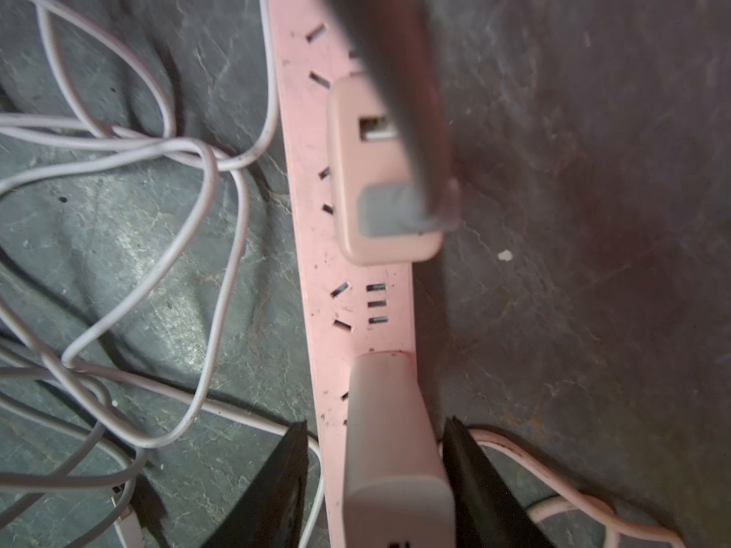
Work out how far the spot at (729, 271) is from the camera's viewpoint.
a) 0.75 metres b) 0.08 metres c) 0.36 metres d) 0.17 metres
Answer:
d) 0.17 metres
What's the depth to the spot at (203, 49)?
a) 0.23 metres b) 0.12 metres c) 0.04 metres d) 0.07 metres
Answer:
b) 0.12 metres
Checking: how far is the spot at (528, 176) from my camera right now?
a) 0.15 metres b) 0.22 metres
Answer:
a) 0.15 metres
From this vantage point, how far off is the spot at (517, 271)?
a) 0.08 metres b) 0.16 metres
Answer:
b) 0.16 metres
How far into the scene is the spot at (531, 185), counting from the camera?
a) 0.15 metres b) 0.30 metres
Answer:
a) 0.15 metres
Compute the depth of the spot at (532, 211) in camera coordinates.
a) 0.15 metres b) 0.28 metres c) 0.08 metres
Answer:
a) 0.15 metres
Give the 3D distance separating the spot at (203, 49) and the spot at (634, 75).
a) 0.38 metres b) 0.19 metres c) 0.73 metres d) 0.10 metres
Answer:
b) 0.19 metres
